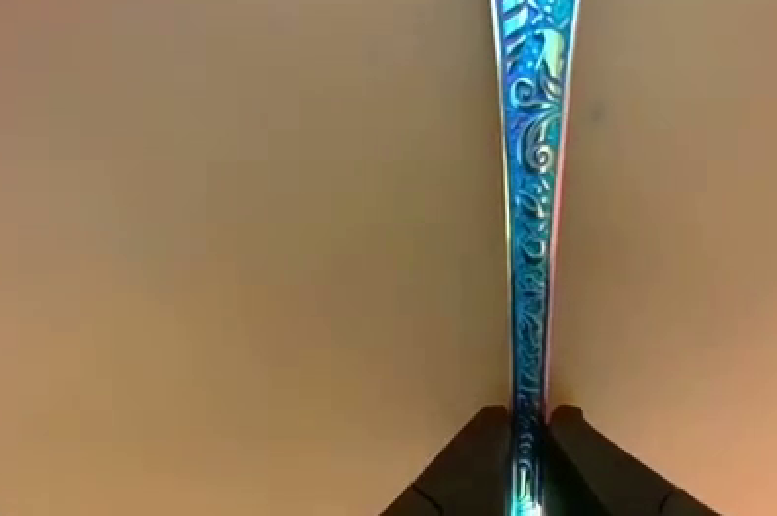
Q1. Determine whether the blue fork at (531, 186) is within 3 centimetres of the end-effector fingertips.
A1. No.

